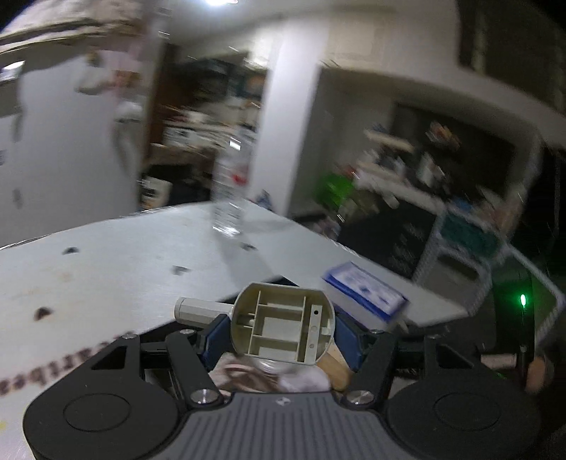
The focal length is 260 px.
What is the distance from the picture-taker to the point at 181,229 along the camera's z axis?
52.5 cm

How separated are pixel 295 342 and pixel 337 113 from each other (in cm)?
206.2

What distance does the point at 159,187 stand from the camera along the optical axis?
1.03 m

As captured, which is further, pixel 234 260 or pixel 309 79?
pixel 309 79

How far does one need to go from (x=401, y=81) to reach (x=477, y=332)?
5.166 feet

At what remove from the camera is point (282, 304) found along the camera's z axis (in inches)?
5.63

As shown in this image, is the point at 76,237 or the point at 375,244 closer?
the point at 76,237

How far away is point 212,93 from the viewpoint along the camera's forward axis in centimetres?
266.5

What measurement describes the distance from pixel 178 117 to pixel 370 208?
2387 mm

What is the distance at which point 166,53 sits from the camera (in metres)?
2.25

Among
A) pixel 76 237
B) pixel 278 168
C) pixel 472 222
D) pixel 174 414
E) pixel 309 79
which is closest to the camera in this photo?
pixel 174 414

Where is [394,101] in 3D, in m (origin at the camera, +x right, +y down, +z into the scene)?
(0.810, -1.132, 1.546)

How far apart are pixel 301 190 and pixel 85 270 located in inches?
67.01

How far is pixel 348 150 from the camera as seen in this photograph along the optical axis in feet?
6.46

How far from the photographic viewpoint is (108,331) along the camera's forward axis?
0.25m

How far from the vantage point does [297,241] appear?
1.930ft

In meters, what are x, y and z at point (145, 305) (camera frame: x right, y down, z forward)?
(-0.179, 0.062, 0.311)

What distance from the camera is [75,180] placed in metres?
0.79

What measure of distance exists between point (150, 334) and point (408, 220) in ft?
4.96

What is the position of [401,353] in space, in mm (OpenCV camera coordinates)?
(45, 36, 88)

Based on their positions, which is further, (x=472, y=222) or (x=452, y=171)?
(x=452, y=171)

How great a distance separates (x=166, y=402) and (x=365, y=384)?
0.05m

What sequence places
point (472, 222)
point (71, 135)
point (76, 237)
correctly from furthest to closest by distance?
point (472, 222)
point (71, 135)
point (76, 237)
